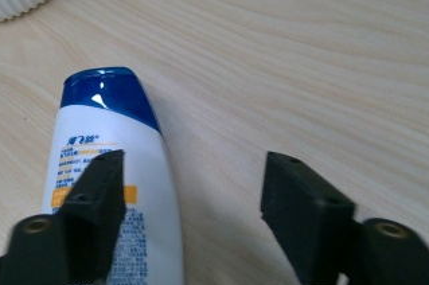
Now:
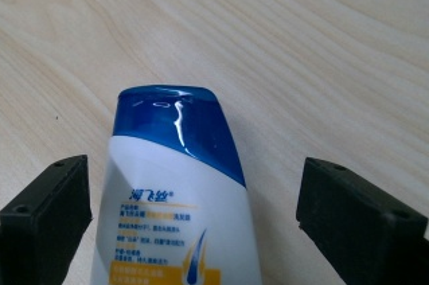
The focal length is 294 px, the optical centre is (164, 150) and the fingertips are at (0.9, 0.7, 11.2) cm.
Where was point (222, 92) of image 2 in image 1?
[152, 80]
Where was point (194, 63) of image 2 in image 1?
[130, 64]
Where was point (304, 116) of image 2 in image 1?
[216, 88]
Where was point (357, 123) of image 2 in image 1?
[257, 86]
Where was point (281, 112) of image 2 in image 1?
[199, 87]
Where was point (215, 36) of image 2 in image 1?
[146, 43]
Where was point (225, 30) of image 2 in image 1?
[153, 37]
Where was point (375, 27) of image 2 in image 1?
[266, 19]
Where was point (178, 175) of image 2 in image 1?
[102, 123]
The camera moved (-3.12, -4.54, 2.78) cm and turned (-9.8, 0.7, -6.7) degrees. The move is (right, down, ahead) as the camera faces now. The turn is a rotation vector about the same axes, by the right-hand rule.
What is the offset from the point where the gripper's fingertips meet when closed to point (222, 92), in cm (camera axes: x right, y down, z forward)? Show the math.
Same point in image 1: (152, 80)
Lens distortion: small
Without the rotation = (152, 80) rotated by (9.8, -0.7, 6.7) degrees = (159, 23)
Shift in y = 23 - 92 = -69 px
Pixels from centre = 23 - 150 = -127 px
Depth = (focal length * move down - pixels from centre * move ahead) / shift = (294 * (-4.54) - (-127) * 2.78) / (-69) = (-1334.76 - (-353.06)) / (-69) = -981.7 / (-69) = 14.2 cm
Right of the camera = (x - centre x) * depth / focal length = (222 - 164) * 14.2 / 294 = 2.8 cm
Down from the camera = (y - centre y) * depth / focal length = (92 - 150) * 14.2 / 294 = -2.8 cm
Offset = (right, down, depth) - fingertips = (2.8, -2.8, 14.2) - (0.9, 0.7, 11.2) = (1.9, -3.5, 3.0) cm
If I closed now, would that point be between the fingertips? no
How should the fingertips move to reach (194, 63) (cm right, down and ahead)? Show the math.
Same point in image 1: (130, 64)
Lens distortion: small
Without the rotation = (130, 64) rotated by (9.8, -0.7, 6.7) degrees = (138, 2)
Shift in y = 2 - 63 = -61 px
Pixels from centre = 2 - 150 = -148 px
Depth = (focal length * move down - pixels from centre * move ahead) / shift = (294 * (-4.54) - (-148) * 2.78) / (-61) = (-1334.76 - (-411.44)) / (-61) = -923.32 / (-61) = 15.1 cm
Right of the camera = (x - centre x) * depth / focal length = (194 - 164) * 15.1 / 294 = 1.5 cm
Down from the camera = (y - centre y) * depth / focal length = (63 - 150) * 15.1 / 294 = -4.5 cm
Offset = (right, down, depth) - fingertips = (1.5, -4.5, 15.1) - (0.9, 0.7, 11.2) = (0.6, -5.2, 3.9) cm
If I closed now, would that point be between the fingertips? no
